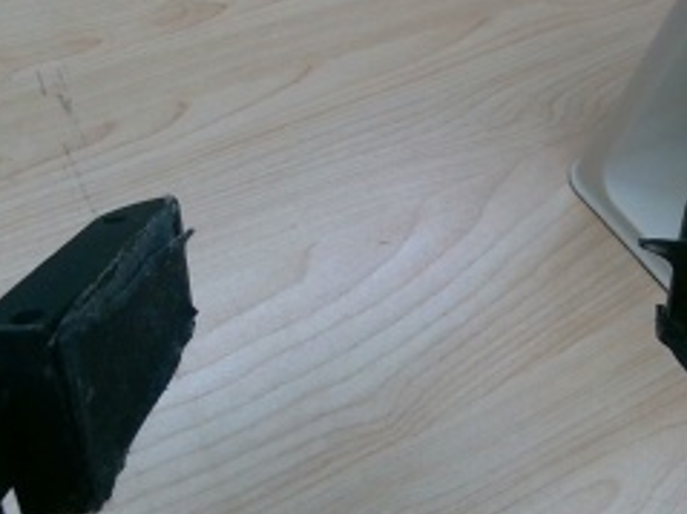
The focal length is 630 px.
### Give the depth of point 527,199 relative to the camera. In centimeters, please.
Around 27.5cm.

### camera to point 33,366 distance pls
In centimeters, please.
Around 7.1cm.

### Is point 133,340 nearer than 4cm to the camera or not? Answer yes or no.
No.

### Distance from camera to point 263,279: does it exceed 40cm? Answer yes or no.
No.

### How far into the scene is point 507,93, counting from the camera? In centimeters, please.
Around 31.3cm.

